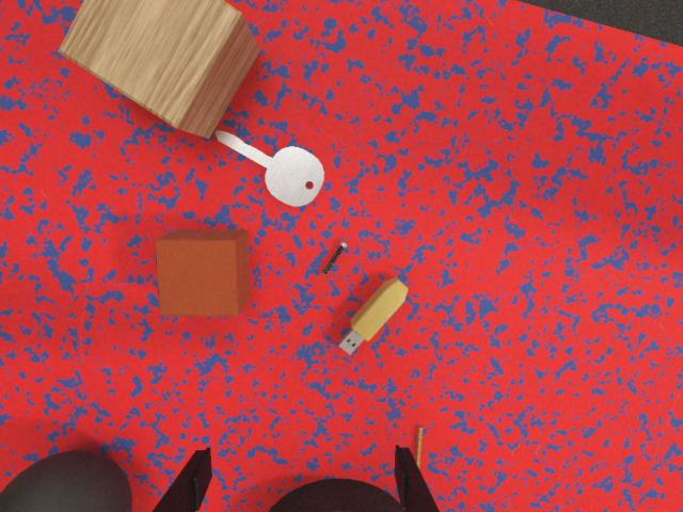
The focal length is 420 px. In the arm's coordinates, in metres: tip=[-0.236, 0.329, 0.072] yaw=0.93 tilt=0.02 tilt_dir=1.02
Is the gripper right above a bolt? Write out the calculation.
Bolt: at (335, 257)
Where the gripper would land: (310, 365)
Offset right in the picture: about 0.014 m
Offset up in the picture: about 0.060 m
Picture right, in the arm's axes = (cos(yaw), sin(yaw)) = (cos(0.93), sin(0.93)) = (0.598, 0.802)
Picture up, in the arm's axes = (-sin(yaw), cos(yaw)) = (-0.802, 0.598)
Move = offset right * picture right + offset up * picture up = 0.014 * (0.598, 0.802) + 0.060 * (-0.802, 0.598) = (-0.040, 0.047) m
New position = tip + move = (-0.236, 0.329) + (-0.040, 0.047) = (-0.276, 0.376) m
Length of the move = sqrt((-0.040)^2 + 0.047^2) = 0.062 m
Lined up (within 0.02 m)? 0.062 >= 0.02, so no
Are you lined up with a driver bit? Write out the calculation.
Driver bit: at (418, 445)
Where the gripper would land: (310, 365)
Offset right in the picture: about 0.061 m
Offset up in the picture: about -0.048 m
Picture right, in the arm's axes = (cos(yaw), sin(yaw)) = (cos(0.93), sin(0.93)) = (0.598, 0.802)
Picture up, in the arm's axes = (-sin(yaw), cos(yaw)) = (-0.802, 0.598)
Move = offset right * picture right + offset up * picture up = 0.061 * (0.598, 0.802) + (-0.048) * (-0.802, 0.598) = (0.075, 0.020) m
New position = tip + move = (-0.236, 0.329) + (0.075, 0.020) = (-0.161, 0.349) m
Length of the move = sqrt(0.075^2 + 0.020^2) = 0.078 m
Lined up (within 0.02 m)? 0.078 >= 0.02, so no
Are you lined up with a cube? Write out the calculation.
Cube: at (203, 272)
Where the gripper would land: (310, 365)
Offset right in the picture: about -0.045 m
Offset up in the picture: about 0.060 m
Picture right, in the arm's axes = (cos(yaw), sin(yaw)) = (cos(0.93), sin(0.93)) = (0.598, 0.802)
Picture up, in the arm's axes = (-sin(yaw), cos(yaw)) = (-0.802, 0.598)
Move = offset right * picture right + offset up * picture up = -0.045 * (0.598, 0.802) + 0.060 * (-0.802, 0.598) = (-0.075, 0.000) m
New position = tip + move = (-0.236, 0.329) + (-0.075, 0.000) = (-0.311, 0.329) m
Length of the move = sqrt((-0.075)^2 + 0.000^2) = 0.075 m
Lined up (within 0.02 m)? 0.075 >= 0.02, so no
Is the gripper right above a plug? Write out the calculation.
Plug: at (374, 314)
Where the gripper would land: (310, 365)
Offset right in the picture: about 0.033 m
Offset up in the picture: about 0.033 m
Picture right, in the arm's axes = (cos(yaw), sin(yaw)) = (cos(0.93), sin(0.93)) = (0.598, 0.802)
Picture up, in the arm's axes = (-sin(yaw), cos(yaw)) = (-0.802, 0.598)
Move = offset right * picture right + offset up * picture up = 0.033 * (0.598, 0.802) + 0.033 * (-0.802, 0.598) = (-0.007, 0.046) m
New position = tip + move = (-0.236, 0.329) + (-0.007, 0.046) = (-0.243, 0.375) m
Length of the move = sqrt((-0.007)^2 + 0.046^2) = 0.047 m
Lined up (within 0.02 m)? 0.047 >= 0.02, so no
